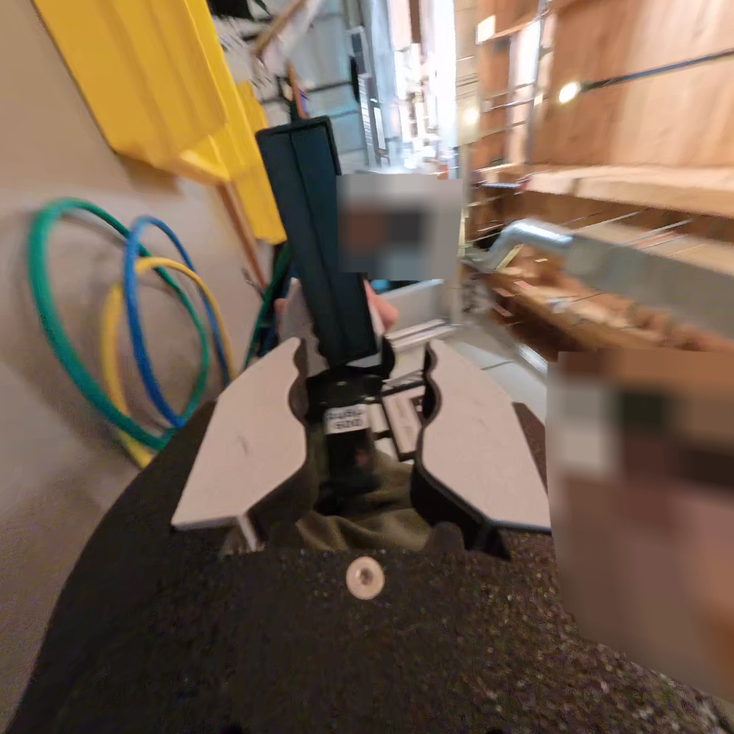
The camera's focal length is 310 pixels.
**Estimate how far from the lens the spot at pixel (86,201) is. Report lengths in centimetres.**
Depth: 21.0 centimetres.

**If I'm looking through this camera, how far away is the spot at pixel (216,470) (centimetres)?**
About 7.0 centimetres.

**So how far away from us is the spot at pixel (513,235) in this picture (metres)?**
2.880 metres.

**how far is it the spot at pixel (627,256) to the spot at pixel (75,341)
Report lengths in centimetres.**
Approximately 248.6 centimetres.

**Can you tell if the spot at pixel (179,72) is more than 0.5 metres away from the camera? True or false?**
False.

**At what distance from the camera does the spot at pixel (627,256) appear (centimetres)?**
Maybe 184.2 centimetres.

